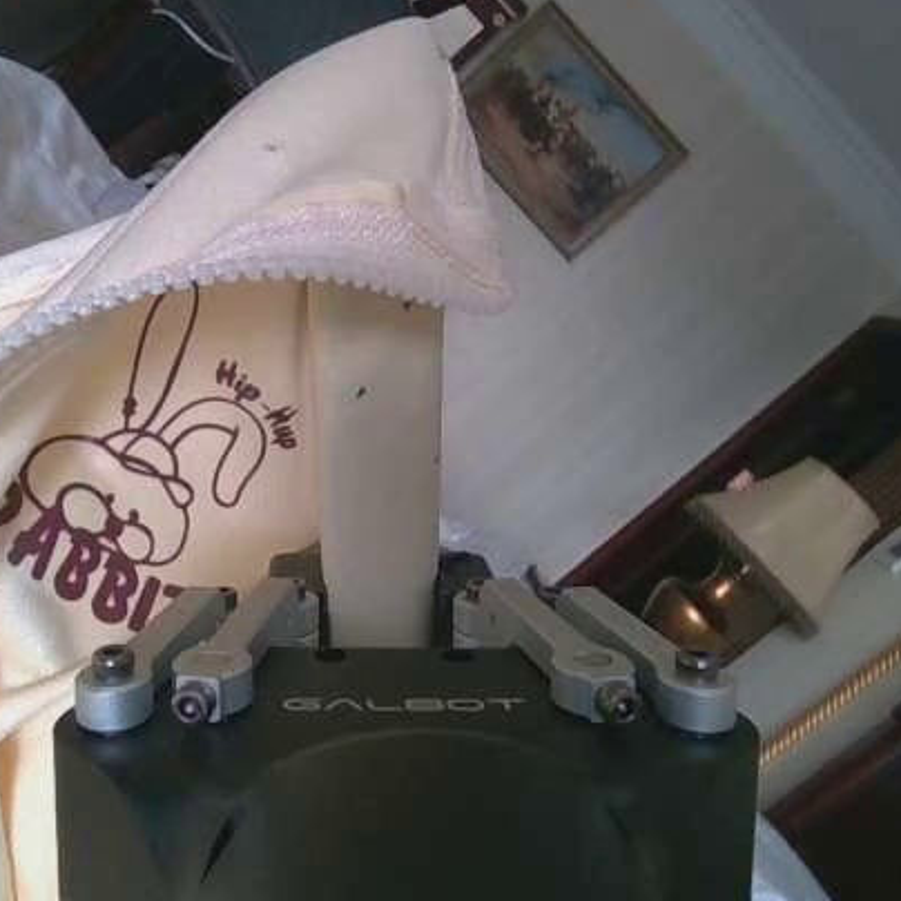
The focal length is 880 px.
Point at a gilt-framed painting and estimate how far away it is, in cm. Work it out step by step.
Location: (576, 148)
Edges: (486, 49), (628, 206)
Size in the image = √((628 − 486)² + (206 − 49)²) = 212 px
Physical size ≈ 82.3 cm
Depth = focal length × physical size ÷ size in the image = 880 × 82.3 ÷ 212 = 341.6 cm
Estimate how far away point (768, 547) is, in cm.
210.3
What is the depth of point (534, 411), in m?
3.536
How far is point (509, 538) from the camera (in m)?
3.598
